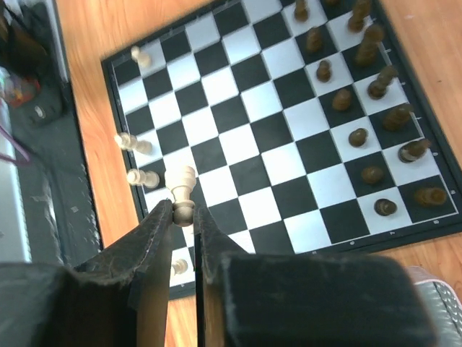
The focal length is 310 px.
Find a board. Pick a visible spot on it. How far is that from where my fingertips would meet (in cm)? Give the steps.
Where the fingertips would meet: pixel (183, 209), depth: about 14.9 cm
Board: pixel (227, 104), depth: about 34.4 cm
Forward = object depth - fingertip depth = 34.4 - 14.9 = 19.5 cm
Right of the fingertips: about 4.1 cm
Down from the fingertips: about -9.3 cm
Total distance = sqrt(forward^2 + right^2 + down^2) = sqrt(19.5^2 + 4.1^2 + (-9.3)^2) = 22.0 cm
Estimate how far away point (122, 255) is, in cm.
8.3
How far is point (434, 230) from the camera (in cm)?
26.8
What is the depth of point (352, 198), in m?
0.293
